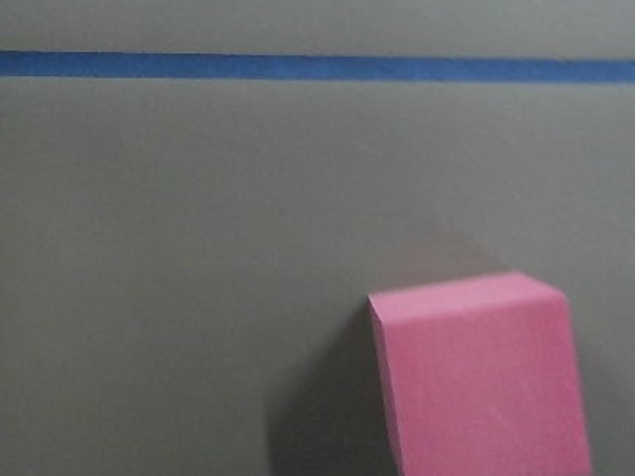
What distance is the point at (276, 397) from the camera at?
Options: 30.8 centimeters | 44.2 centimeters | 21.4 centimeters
30.8 centimeters
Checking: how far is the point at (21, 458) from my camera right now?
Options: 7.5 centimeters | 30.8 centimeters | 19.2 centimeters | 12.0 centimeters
30.8 centimeters
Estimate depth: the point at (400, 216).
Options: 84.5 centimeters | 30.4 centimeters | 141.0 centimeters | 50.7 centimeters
30.4 centimeters
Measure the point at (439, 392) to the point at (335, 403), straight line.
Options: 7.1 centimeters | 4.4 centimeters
7.1 centimeters
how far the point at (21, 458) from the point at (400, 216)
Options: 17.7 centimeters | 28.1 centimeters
17.7 centimeters
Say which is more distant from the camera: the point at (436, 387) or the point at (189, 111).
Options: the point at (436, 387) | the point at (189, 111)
the point at (189, 111)
